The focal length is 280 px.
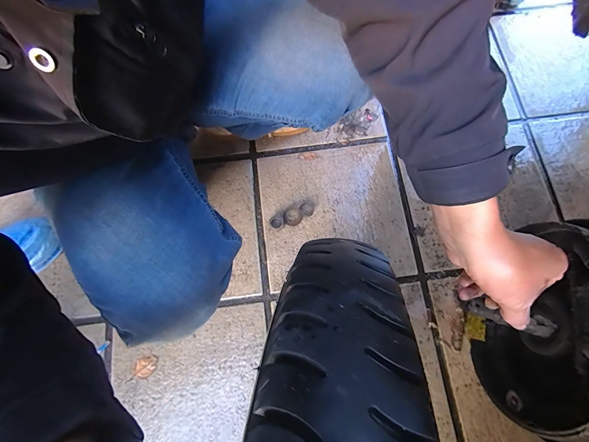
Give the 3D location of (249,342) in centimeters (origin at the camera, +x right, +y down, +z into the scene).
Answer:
(-9.0, 24.7, 57.1)

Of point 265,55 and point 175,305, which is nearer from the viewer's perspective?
point 175,305

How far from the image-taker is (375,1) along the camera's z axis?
207mm

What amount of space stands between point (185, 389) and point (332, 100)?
0.579 m

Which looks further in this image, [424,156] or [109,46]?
[424,156]

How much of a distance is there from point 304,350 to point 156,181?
26.1 centimetres

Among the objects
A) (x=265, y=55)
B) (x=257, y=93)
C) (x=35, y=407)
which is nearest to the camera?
(x=35, y=407)

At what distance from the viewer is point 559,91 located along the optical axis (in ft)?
2.264

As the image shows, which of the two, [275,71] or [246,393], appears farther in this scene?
[246,393]

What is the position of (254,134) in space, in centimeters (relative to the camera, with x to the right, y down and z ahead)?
(-8.3, -17.9, 57.9)

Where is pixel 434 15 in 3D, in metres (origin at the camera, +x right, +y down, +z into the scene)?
(0.097, -0.142, 0.194)

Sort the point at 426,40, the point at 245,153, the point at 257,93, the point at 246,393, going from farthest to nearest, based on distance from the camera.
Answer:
1. the point at 245,153
2. the point at 246,393
3. the point at 257,93
4. the point at 426,40

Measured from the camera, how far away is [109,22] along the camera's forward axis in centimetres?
15.9

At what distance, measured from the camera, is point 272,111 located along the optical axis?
14.04 inches

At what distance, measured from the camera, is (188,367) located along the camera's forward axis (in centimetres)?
56.0

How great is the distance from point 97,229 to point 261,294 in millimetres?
370

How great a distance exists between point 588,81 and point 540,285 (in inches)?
31.02

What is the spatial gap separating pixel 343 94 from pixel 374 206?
0.365m

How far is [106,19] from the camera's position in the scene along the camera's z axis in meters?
0.157

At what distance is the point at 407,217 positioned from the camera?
0.626 m

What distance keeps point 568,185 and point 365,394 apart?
30.73 inches

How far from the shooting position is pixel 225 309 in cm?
58.5

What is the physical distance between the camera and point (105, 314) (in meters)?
0.283
